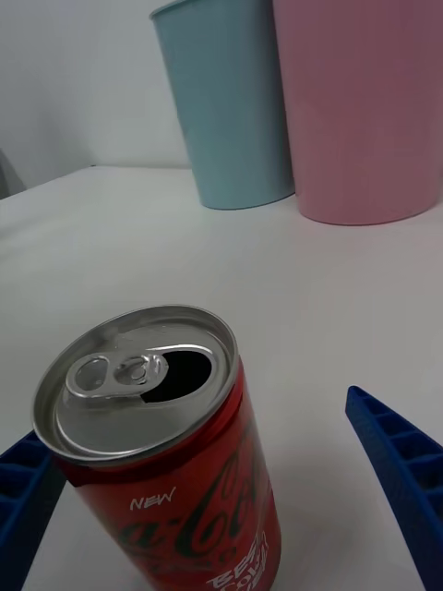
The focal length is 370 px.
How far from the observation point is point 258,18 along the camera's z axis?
1.176 ft

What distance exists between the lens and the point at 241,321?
271 millimetres

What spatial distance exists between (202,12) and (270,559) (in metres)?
0.435

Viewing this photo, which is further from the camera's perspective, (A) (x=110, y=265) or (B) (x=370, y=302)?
(A) (x=110, y=265)

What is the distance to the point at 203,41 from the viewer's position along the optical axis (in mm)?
365

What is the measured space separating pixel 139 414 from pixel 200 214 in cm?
42.4

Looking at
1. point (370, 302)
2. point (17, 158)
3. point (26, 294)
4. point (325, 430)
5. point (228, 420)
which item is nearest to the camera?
point (228, 420)

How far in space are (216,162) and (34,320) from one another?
27.4 centimetres

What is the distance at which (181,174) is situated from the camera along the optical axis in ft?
2.275

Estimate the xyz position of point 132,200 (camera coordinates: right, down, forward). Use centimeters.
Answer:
(-14.3, -16.3, 60.7)

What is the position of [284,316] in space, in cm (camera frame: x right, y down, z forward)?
(4.9, 1.3, 26.6)

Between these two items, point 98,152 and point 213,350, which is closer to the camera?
point 213,350

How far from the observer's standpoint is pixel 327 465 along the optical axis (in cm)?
16.6

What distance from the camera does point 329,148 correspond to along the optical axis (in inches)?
13.20

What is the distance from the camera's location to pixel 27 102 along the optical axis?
1029mm

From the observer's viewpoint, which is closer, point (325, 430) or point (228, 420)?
point (228, 420)

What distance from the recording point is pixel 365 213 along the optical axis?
35.3 centimetres

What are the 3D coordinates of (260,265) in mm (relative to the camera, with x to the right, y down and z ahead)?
(40, -30, 337)

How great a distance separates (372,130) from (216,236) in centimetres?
18.5

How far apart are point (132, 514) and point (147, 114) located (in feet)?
2.529

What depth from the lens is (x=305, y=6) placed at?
0.283 metres

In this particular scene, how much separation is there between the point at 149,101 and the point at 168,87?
65mm

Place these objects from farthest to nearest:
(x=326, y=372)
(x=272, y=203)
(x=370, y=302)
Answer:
(x=272, y=203), (x=370, y=302), (x=326, y=372)
